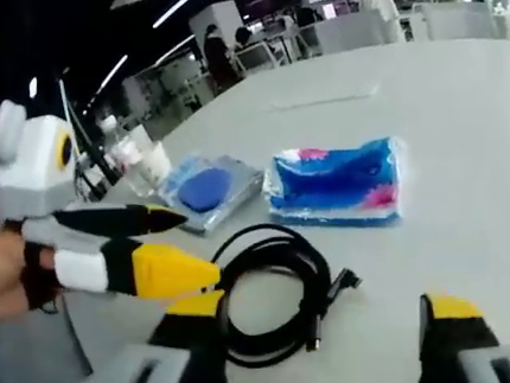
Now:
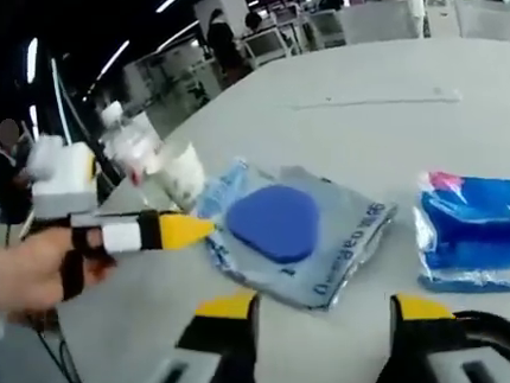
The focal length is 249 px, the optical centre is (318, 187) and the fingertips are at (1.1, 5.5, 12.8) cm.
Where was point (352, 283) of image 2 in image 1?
[232, 220]
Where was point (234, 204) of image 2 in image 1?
[184, 182]
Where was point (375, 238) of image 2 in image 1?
[246, 191]
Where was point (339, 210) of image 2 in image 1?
[241, 179]
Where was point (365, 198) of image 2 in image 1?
[255, 170]
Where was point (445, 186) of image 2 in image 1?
[309, 157]
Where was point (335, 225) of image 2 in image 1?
[234, 188]
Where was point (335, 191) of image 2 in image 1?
[242, 168]
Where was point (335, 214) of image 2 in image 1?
[238, 182]
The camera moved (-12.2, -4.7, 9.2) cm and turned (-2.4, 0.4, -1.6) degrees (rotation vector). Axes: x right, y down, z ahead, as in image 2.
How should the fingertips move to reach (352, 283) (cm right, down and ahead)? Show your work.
Same point in image 1: (232, 220)
Lens distortion: too large to triangulate
Depth by eye ≈ 17.3 cm
Right of the camera ≈ 2.5 cm
Down from the camera ≈ 7.1 cm
From the fingertips = (right, down, depth) - fingertips = (2.5, 7.1, 17.3) - (1.1, 5.5, 12.8) = (1.4, 1.6, 4.5) cm
If I closed now, would that point be between the fingertips? no
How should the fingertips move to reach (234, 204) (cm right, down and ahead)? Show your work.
Same point in image 1: (184, 182)
Lens distortion: too large to triangulate
Depth by eye ≈ 26.3 cm
Right of the camera ≈ -9.4 cm
Down from the camera ≈ 1.9 cm
From the fingertips = (right, down, depth) - fingertips = (-9.4, 1.9, 26.3) - (1.1, 5.5, 12.8) = (-10.5, -3.6, 13.5) cm
If I closed now, would that point be between the fingertips? no
